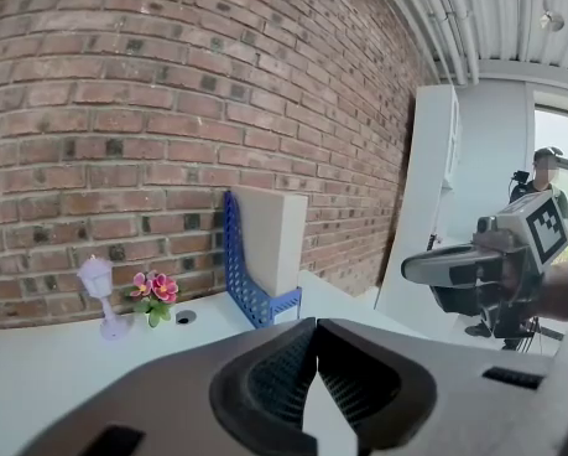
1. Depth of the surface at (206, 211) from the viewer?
19.1 inches
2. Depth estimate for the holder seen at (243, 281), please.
18.0 inches
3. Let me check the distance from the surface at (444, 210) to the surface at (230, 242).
70.3 inches
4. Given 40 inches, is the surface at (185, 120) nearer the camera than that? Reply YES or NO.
YES
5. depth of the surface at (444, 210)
51.6 inches
